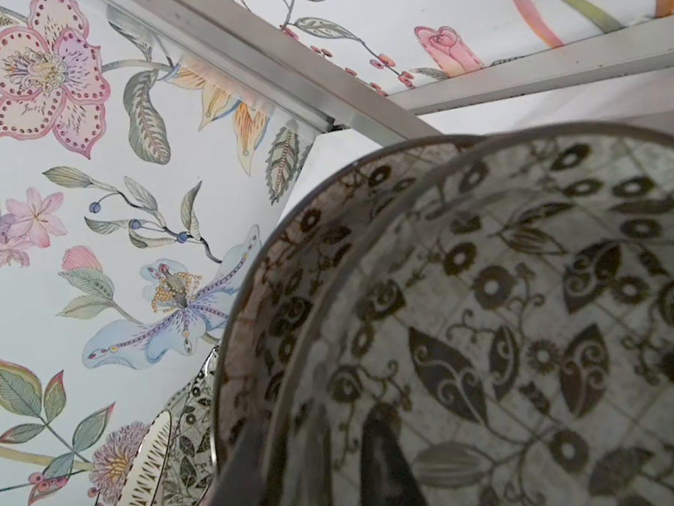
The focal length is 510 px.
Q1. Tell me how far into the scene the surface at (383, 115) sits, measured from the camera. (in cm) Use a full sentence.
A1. The surface at (383, 115) appears at a camera distance of 17.1 centimetres.

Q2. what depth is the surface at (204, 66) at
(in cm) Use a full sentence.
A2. Looking through the camera, the surface at (204, 66) is about 59.1 centimetres away.

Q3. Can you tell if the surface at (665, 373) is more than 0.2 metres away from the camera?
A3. No

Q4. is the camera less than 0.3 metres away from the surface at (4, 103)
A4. No

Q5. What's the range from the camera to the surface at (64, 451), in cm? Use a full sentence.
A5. In this image, the depth of the surface at (64, 451) is roughly 59.7 centimetres.

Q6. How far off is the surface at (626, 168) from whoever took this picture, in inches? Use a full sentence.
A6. Looking through the camera, the surface at (626, 168) is about 3.7 inches away.

